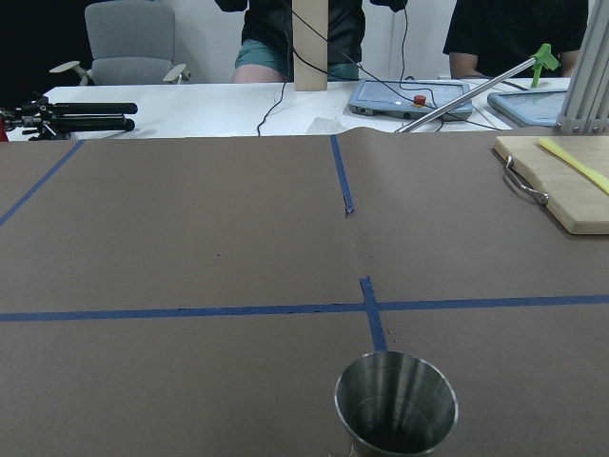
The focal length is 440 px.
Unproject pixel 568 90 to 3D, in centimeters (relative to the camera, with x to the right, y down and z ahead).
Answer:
(41.0, -21.8, 68.6)

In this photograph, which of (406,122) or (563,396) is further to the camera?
(406,122)

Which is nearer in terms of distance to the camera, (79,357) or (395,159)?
(79,357)

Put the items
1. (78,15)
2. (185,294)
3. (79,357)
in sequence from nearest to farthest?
1. (79,357)
2. (185,294)
3. (78,15)

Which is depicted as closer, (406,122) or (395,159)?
(395,159)

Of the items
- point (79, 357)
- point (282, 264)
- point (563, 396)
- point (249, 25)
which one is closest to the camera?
point (563, 396)

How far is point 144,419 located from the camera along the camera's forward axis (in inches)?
11.80

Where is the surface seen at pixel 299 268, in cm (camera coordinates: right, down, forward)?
(-0.6, 3.7, 43.2)

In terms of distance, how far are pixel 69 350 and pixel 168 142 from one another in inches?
16.66

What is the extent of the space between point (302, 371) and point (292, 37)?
3.603 ft

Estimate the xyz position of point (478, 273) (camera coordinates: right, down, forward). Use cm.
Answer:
(16.5, 4.1, 42.2)

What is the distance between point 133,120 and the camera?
108.8cm

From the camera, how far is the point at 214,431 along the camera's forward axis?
29.1cm

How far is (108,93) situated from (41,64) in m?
1.349

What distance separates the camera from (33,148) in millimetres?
689

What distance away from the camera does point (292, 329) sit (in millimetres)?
366

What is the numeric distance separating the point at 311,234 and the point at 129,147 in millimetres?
370

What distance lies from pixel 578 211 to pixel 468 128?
1.908ft

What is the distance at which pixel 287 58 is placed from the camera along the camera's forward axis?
4.867 feet

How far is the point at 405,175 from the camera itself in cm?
59.3

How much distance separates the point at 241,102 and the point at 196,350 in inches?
37.64

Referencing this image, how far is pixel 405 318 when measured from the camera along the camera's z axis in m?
0.374

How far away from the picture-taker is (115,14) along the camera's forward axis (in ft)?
6.769
